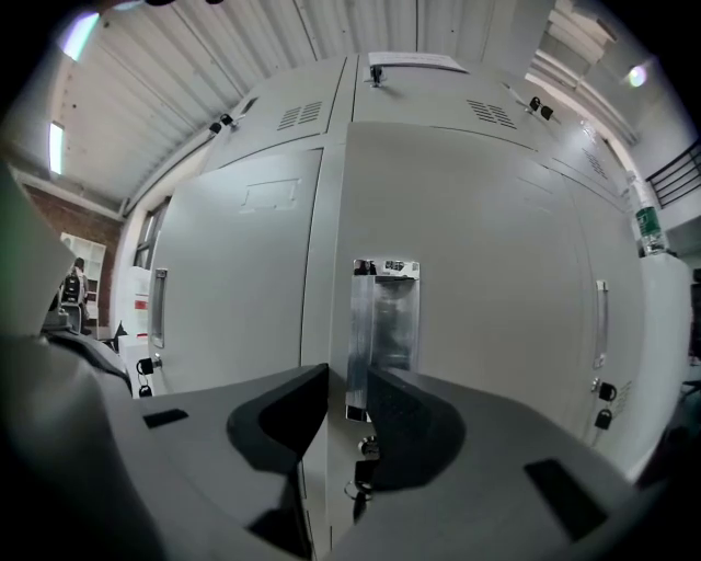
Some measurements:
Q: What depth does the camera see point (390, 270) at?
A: 12.3 cm
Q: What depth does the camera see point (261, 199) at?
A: 15.7 cm
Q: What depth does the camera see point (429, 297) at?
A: 11.3 cm
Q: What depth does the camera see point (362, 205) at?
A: 13.6 cm
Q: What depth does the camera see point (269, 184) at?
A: 15.9 cm
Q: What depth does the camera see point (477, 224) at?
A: 11.4 cm
